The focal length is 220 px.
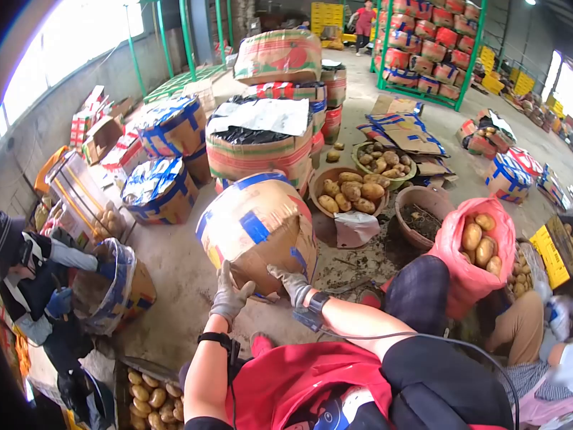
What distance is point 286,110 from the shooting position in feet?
2.700

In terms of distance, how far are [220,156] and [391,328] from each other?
0.836 metres

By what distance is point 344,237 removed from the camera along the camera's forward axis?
1.036 m

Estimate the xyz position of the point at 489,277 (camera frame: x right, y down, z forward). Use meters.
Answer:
(0.560, 0.169, 0.398)

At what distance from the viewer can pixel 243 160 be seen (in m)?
0.825

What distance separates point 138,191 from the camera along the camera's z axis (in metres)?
1.095

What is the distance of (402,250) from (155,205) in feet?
4.330

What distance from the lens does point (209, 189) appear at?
1290 millimetres

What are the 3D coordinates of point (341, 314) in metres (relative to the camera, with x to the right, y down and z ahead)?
(0.114, 0.215, 0.431)

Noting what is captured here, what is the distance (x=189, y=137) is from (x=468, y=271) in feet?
4.700

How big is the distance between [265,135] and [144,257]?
3.302ft

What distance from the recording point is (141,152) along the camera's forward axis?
4.693ft

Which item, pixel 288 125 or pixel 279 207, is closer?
pixel 279 207

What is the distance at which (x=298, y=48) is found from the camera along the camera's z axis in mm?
872

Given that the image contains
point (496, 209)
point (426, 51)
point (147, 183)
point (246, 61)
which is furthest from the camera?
point (426, 51)

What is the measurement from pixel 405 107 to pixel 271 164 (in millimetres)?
1661

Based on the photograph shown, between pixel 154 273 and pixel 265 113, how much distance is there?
1.000 metres

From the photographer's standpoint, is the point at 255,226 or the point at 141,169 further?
the point at 141,169

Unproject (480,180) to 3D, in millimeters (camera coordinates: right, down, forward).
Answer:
(1610, -329, 1299)

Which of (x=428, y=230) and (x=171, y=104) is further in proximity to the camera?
(x=171, y=104)

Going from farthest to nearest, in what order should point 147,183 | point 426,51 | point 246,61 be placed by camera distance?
1. point 426,51
2. point 147,183
3. point 246,61

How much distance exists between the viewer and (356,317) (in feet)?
1.333

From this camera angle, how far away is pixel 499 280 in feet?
1.247
